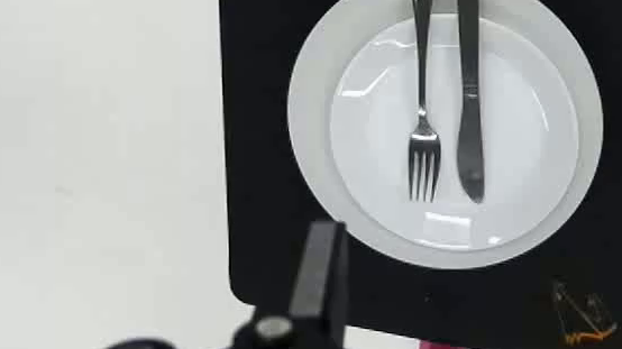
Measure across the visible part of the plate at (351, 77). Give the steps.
Actual size ≈ 24.1 cm
Edges: (287, 118), (601, 118)
Size in pixels = 601 - 287 = 314 px
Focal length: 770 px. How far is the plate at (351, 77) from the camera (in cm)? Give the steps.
Depth = focal length * actual size / size in pixels = 770 * 24.1 / 314 = 59.1 cm
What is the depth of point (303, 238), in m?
0.68
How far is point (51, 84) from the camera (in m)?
0.68
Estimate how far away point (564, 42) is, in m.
0.54
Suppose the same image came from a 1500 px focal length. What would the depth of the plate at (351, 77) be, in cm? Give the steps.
Depth = focal length * actual size / size in pixels = 1500 * 24.1 / 314 = 115.1 cm
